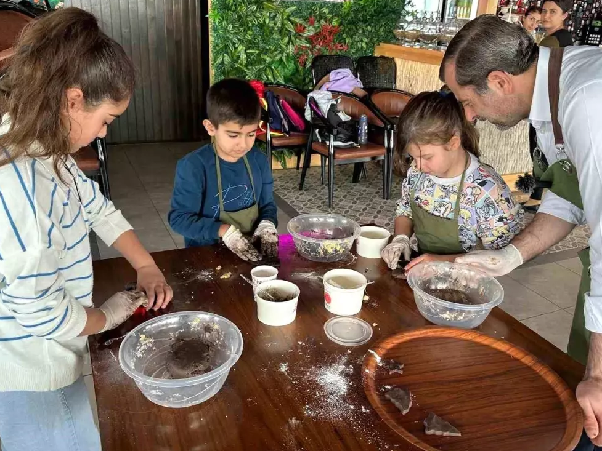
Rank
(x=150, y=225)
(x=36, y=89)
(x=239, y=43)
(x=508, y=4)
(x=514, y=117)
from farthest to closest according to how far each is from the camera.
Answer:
1. (x=508, y=4)
2. (x=239, y=43)
3. (x=150, y=225)
4. (x=514, y=117)
5. (x=36, y=89)

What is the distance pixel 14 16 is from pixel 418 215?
3358 mm

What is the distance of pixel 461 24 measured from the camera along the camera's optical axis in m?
4.88

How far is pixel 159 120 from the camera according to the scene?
617 cm

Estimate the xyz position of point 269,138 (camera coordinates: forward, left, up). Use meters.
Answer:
(4.26, 0.27, 0.75)

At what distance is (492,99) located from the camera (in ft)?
4.05

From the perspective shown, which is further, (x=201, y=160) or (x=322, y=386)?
(x=201, y=160)

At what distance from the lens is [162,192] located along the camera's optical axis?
4599mm

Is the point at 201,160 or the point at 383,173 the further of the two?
the point at 383,173

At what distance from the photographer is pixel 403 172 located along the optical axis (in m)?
2.03

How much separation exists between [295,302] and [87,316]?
467mm

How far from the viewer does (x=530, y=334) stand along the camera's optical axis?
124 cm

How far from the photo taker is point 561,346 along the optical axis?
2573 mm

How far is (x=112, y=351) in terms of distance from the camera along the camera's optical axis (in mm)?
1123

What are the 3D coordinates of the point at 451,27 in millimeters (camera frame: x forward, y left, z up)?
(4916, -1513, 1990)

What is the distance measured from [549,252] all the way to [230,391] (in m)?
3.35

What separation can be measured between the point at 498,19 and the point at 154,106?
547 centimetres

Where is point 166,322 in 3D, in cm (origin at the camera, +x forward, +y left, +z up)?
(118, 32, -23)

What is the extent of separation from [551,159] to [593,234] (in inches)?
17.0

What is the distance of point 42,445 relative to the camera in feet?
3.71

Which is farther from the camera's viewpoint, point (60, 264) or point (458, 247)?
point (458, 247)

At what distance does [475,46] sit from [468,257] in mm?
615

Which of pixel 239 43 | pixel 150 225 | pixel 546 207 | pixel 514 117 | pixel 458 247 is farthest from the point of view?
pixel 239 43
